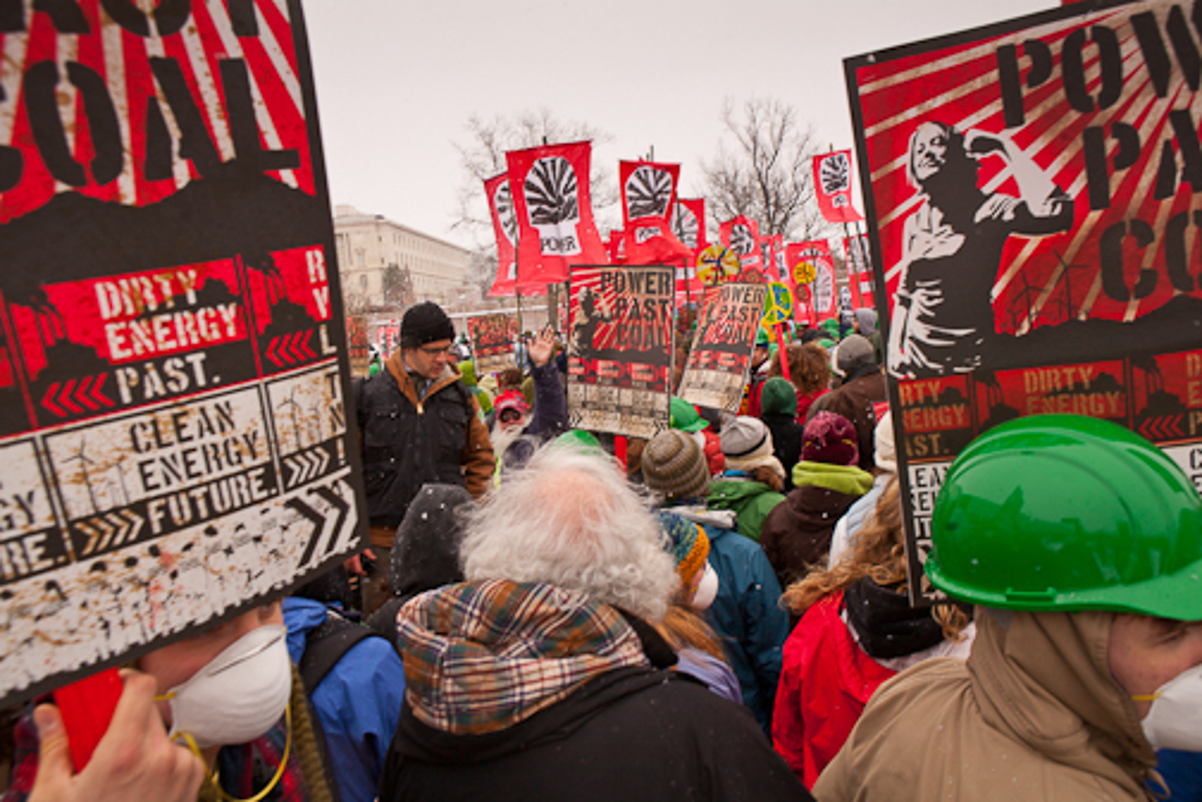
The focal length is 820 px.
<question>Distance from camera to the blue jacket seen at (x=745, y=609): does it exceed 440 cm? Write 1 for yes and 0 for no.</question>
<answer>0</answer>
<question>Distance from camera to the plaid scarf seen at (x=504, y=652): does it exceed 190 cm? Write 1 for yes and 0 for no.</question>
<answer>0</answer>
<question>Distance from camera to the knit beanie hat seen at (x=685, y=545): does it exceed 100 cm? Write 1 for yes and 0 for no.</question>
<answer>1</answer>
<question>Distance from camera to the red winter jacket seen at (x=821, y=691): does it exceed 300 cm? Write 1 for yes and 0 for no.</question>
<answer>0</answer>
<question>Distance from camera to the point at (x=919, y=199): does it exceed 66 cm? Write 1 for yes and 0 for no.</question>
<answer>1</answer>
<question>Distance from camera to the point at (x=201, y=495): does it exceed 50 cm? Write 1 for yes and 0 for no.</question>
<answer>1</answer>
